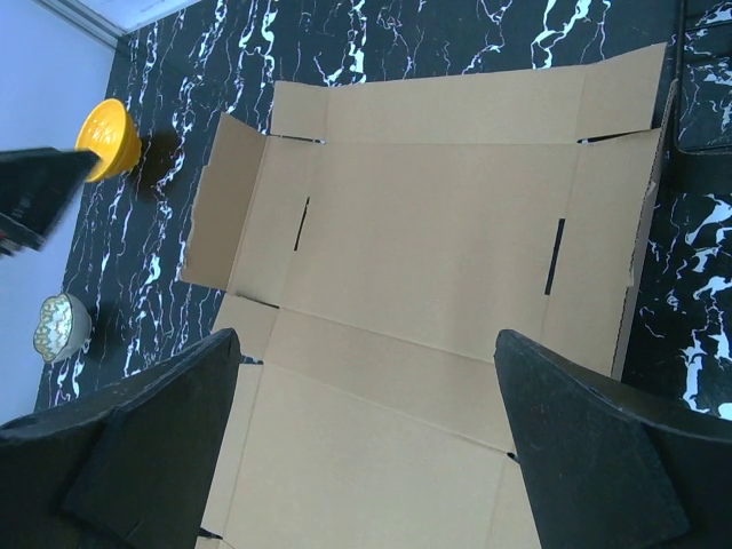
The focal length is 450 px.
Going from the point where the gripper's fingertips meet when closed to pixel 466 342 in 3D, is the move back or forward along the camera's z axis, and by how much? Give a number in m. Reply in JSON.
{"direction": "forward", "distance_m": 0.210}

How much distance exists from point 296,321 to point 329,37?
326 millimetres

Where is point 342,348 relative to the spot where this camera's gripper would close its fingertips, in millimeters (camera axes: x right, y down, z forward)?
(-24, 44, 268)

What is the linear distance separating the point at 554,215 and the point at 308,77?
328 millimetres

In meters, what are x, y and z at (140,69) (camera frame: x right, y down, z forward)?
(-0.373, -0.340, 0.718)

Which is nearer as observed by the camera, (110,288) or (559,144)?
(559,144)

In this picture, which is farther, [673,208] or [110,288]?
[110,288]

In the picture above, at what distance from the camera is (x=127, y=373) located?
0.580 meters

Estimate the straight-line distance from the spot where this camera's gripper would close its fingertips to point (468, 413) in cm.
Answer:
22.9

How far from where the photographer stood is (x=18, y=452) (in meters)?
0.056

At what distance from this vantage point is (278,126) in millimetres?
482

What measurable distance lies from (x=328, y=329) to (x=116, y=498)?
0.352 m

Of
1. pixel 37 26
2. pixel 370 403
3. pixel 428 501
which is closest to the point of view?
pixel 428 501

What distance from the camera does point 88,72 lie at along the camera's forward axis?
76.8cm

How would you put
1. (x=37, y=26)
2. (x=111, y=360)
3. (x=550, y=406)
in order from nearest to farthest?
(x=550, y=406) → (x=111, y=360) → (x=37, y=26)

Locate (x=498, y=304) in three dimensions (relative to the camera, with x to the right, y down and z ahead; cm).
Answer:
(10.0, 2.0, 35.2)

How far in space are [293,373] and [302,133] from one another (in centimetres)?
26.1

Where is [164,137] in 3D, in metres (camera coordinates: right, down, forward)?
(-0.298, -0.204, 0.642)

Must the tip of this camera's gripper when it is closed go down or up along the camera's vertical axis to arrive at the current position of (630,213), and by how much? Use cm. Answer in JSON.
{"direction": "up", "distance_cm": 6.7}

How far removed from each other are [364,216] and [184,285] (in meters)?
0.262

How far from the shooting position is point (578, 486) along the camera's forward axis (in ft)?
0.296

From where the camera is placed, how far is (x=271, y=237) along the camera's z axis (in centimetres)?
49.2

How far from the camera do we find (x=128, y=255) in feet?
2.067

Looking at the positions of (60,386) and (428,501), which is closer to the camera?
(428,501)

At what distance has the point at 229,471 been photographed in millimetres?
455

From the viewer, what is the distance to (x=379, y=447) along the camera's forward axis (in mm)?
379

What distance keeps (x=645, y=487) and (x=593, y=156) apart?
1.063 feet
